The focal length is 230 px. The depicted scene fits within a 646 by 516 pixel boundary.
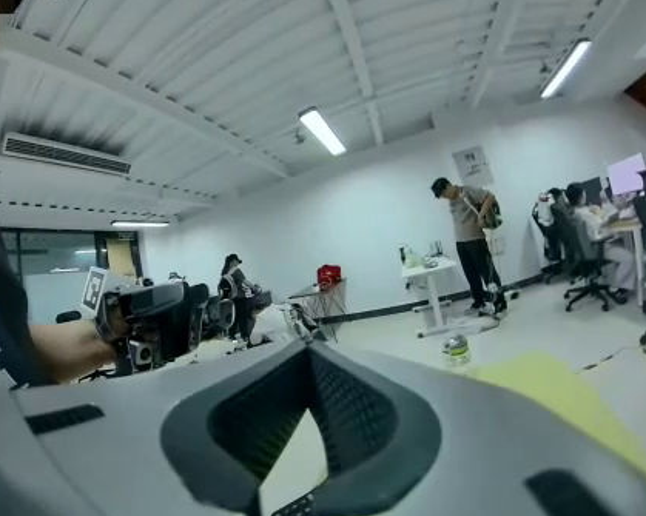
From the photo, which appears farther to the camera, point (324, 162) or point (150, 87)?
point (324, 162)

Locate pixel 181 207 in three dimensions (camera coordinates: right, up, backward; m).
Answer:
(-3.354, 1.151, -4.834)

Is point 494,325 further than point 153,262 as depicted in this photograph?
No

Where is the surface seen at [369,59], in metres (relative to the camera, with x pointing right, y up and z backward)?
(0.495, 1.947, -1.807)

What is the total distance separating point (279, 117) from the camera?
2.53 metres

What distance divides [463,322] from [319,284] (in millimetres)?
2101

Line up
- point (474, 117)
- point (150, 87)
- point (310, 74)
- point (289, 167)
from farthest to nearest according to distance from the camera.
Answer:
point (289, 167) → point (474, 117) → point (310, 74) → point (150, 87)

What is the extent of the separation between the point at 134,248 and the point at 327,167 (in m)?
4.73

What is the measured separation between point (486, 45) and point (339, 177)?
2799 millimetres

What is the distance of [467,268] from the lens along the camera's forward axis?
2.64 meters

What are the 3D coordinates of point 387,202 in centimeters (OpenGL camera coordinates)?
(103.3, 86.4, -355.2)

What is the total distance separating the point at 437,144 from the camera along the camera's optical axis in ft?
10.37

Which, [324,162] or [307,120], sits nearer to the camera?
[307,120]

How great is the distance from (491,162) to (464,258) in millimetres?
1601

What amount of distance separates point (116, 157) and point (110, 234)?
320.3 cm

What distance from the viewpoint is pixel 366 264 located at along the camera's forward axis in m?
3.76

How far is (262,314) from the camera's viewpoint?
7.655 ft

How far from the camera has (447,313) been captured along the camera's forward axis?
9.555 ft

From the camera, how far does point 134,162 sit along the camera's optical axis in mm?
2479

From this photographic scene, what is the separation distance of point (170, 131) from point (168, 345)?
292.6 cm

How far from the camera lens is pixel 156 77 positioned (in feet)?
4.39

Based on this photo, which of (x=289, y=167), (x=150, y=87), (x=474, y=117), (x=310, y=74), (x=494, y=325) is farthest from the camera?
(x=289, y=167)

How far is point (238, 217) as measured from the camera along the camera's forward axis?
4.49 metres
